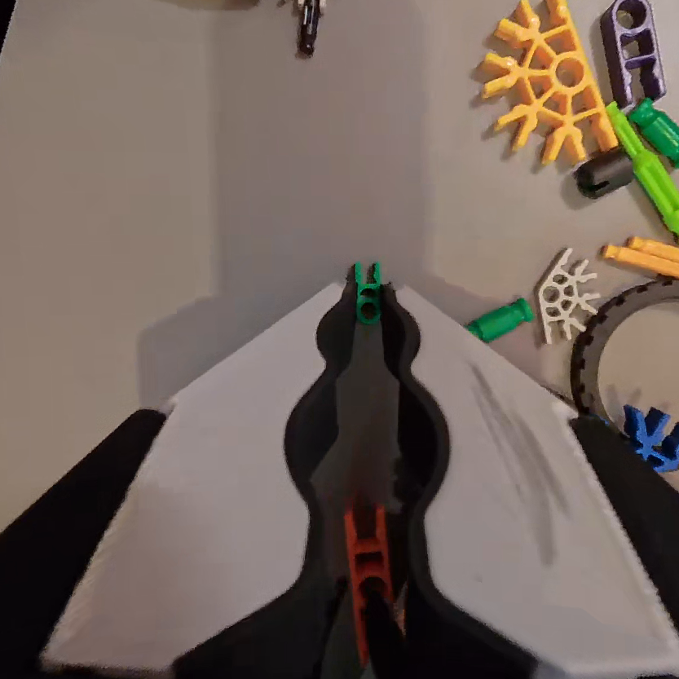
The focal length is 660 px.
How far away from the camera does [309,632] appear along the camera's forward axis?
71mm

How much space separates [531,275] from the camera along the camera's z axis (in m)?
0.155

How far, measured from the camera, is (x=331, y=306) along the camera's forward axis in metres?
0.123

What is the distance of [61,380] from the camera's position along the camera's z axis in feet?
0.521

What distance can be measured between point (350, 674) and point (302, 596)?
4.15 inches

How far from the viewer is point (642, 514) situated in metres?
0.077

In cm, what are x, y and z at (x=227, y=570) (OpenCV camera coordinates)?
(-1.2, 2.6, 7.3)

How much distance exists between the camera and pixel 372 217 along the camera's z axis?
6.12 inches

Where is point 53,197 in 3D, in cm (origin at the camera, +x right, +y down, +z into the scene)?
(-6.5, -3.2, 15.7)

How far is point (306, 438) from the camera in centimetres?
9.8

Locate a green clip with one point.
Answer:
(367,293)

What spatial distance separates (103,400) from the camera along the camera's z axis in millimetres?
159
